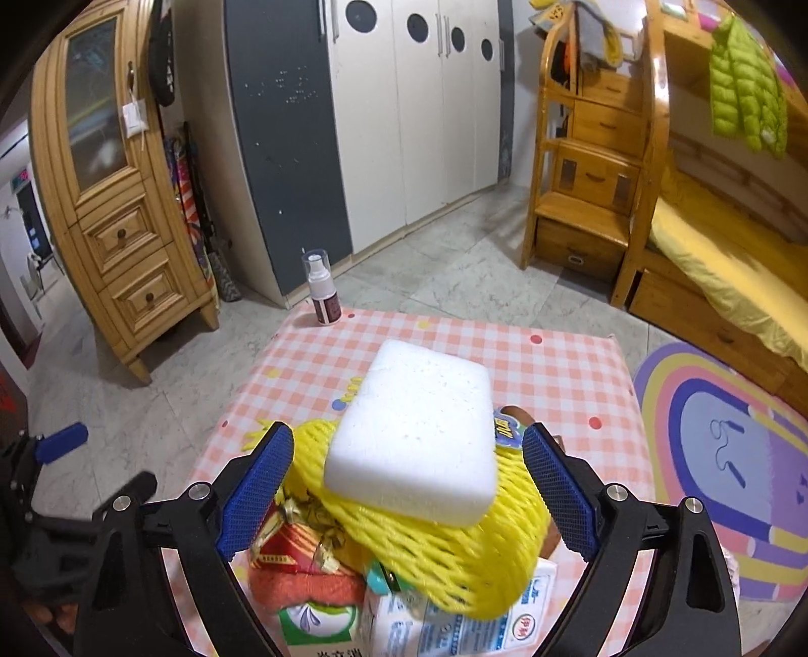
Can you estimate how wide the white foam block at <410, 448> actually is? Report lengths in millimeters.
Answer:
approx. 66 mm
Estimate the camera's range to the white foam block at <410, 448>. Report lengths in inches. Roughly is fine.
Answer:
approx. 5 in
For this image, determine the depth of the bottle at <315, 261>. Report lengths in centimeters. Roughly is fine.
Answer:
approx. 34 cm
